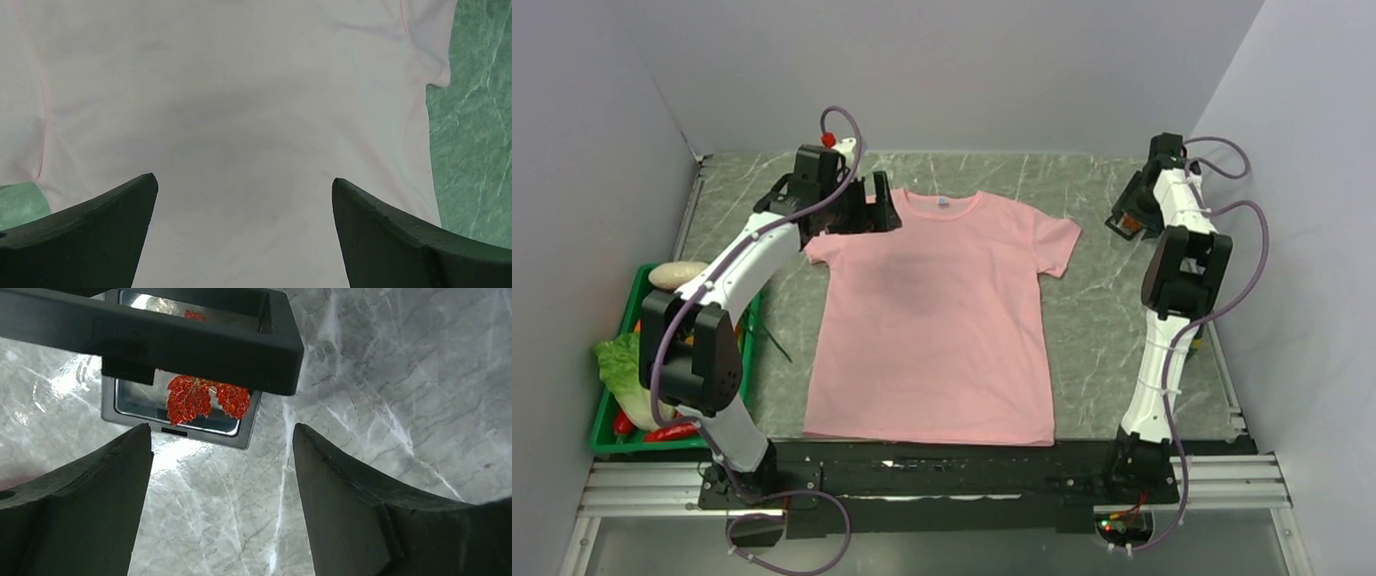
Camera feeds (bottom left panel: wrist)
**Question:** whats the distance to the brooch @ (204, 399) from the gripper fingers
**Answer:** 17 millimeters

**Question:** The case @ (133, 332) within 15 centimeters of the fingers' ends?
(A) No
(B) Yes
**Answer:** B

